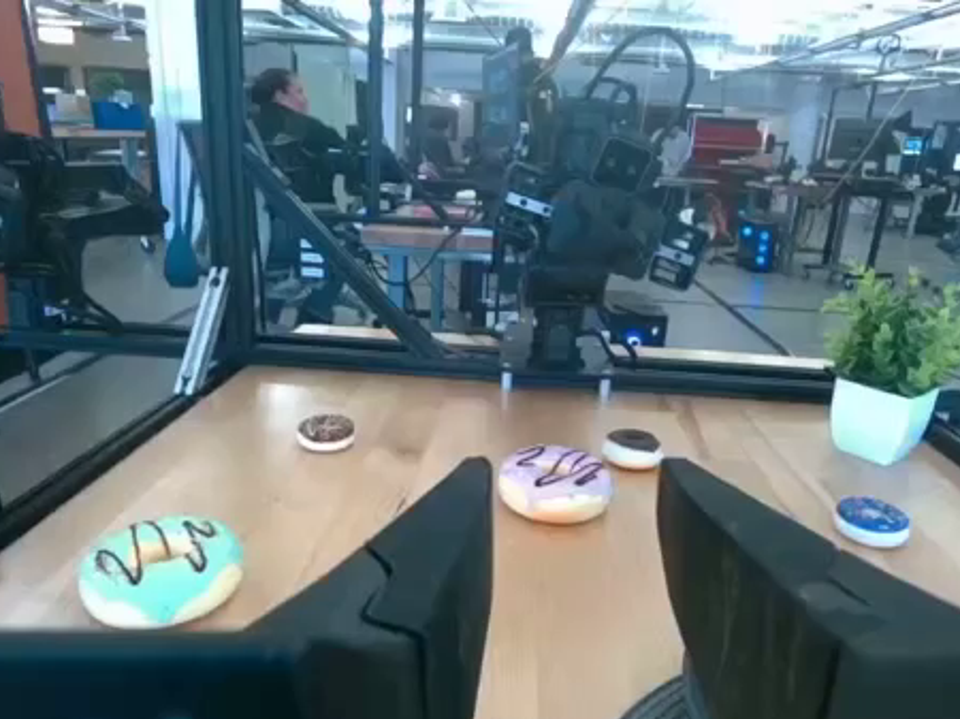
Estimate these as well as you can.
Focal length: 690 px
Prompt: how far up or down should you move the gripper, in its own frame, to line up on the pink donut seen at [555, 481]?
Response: The up/down offset of the pink donut seen at [555, 481] from the tool axis, in the gripper's frame, is 18 centimetres down.

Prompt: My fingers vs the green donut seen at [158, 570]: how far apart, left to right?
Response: Roughly 19 centimetres to the left for the green donut seen at [158, 570].

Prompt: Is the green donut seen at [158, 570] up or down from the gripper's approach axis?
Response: In gripper coordinates, pointing straight at the green donut seen at [158, 570] requires the gripper to move down.

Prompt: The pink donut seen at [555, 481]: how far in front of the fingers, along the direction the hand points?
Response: Approx. 34 centimetres.

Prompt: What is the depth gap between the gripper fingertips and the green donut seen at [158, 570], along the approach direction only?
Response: That'd be 21 centimetres.

